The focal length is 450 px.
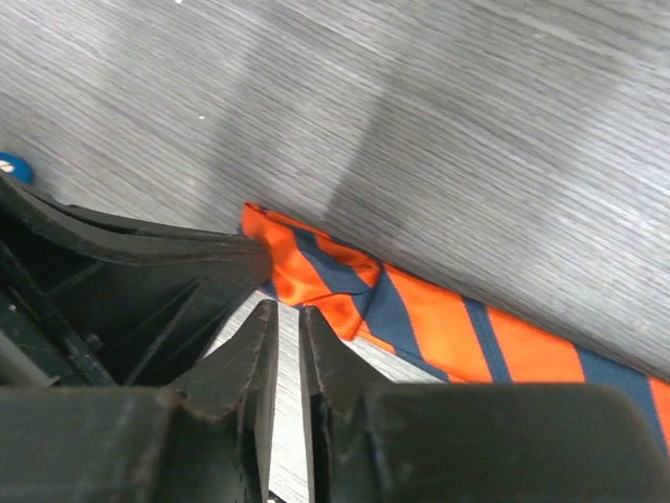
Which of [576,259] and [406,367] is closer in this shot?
[576,259]

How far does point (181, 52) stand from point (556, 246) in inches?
6.44

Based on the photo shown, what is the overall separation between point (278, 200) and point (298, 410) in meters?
0.111

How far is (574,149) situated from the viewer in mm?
154

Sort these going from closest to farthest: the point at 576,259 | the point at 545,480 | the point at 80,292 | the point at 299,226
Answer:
the point at 545,480 → the point at 80,292 → the point at 576,259 → the point at 299,226

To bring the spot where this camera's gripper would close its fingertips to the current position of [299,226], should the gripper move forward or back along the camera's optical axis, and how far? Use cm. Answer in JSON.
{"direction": "forward", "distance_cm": 4.1}

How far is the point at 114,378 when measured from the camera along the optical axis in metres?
0.135

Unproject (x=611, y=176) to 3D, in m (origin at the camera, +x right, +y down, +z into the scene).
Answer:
(0.089, -0.024, 0.153)

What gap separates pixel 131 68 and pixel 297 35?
0.080 m

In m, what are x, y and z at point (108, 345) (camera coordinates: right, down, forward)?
(-0.070, 0.029, 0.134)

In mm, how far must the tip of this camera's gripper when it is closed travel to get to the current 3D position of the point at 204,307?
36

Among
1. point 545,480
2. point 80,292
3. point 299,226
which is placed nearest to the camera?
point 545,480

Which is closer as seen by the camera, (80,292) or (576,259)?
(80,292)

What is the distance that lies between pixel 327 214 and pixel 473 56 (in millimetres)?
78

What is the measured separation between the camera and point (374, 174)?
0.579 ft

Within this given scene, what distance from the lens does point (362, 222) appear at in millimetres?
185

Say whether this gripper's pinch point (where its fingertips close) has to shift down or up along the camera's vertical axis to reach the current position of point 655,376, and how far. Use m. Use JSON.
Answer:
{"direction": "down", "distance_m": 0.025}

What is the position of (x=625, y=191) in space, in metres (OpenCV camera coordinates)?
(0.093, -0.019, 0.154)

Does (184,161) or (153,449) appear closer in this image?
(153,449)

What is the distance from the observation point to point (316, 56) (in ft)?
0.550

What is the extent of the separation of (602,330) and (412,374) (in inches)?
2.94

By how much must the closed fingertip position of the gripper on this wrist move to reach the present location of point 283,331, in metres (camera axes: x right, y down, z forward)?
(-0.009, 0.019, 0.070)

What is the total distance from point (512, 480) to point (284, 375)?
0.674 feet

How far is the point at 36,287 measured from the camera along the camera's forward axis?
0.328 ft

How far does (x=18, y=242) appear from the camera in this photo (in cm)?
9.8

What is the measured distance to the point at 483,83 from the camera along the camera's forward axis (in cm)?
15.5

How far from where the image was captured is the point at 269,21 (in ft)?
0.552
